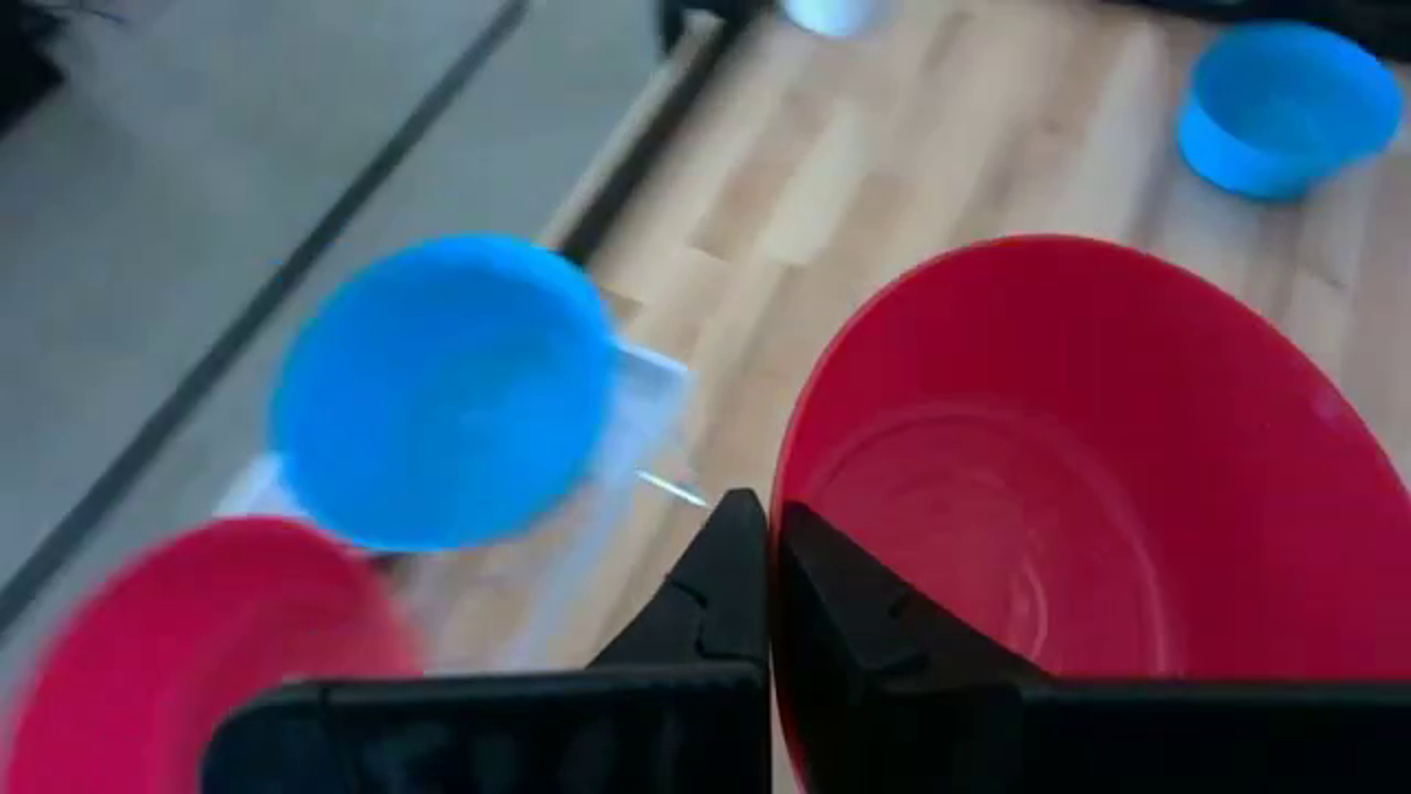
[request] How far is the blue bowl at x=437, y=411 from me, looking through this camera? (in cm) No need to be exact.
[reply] 29 centimetres.
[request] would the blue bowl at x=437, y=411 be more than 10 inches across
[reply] No.
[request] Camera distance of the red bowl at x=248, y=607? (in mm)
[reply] 245 millimetres.
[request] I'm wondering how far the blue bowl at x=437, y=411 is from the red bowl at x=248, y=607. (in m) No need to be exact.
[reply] 0.09 metres.
